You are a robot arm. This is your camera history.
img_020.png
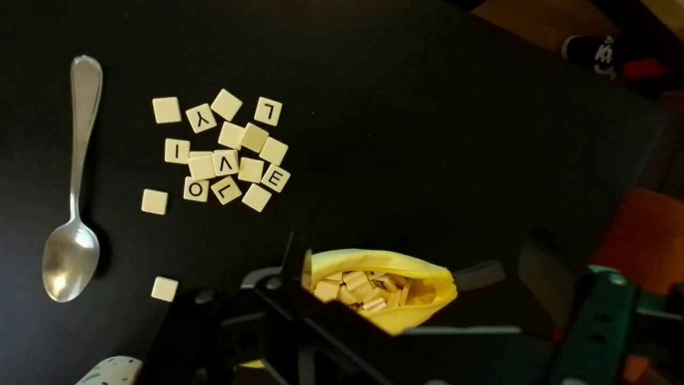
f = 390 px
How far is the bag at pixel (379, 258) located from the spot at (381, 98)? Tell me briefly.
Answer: The bag at pixel (379, 258) and the spot at (381, 98) sit about 13.1cm from each other.
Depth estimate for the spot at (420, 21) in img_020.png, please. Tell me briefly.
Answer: The range from the camera to the spot at (420, 21) in img_020.png is 31.3cm.
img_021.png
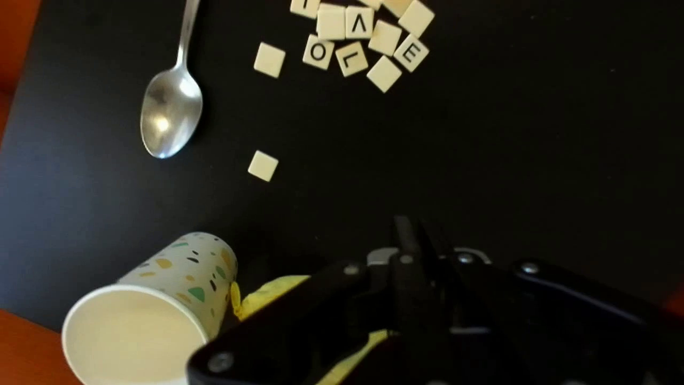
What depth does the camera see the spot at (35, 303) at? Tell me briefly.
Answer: The distance between the lens and the spot at (35, 303) is 36.0cm.
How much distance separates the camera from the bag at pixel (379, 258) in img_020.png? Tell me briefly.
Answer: The distance between the lens and the bag at pixel (379, 258) in img_020.png is 29.9cm.
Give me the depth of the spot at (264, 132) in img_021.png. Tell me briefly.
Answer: The estimated depth of the spot at (264, 132) in img_021.png from the camera is 30.3cm.
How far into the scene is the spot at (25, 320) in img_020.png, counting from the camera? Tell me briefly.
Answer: The distance between the lens and the spot at (25, 320) in img_020.png is 34.1cm.
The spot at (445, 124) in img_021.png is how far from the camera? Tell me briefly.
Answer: From the lens, the spot at (445, 124) in img_021.png is about 29.6cm away.
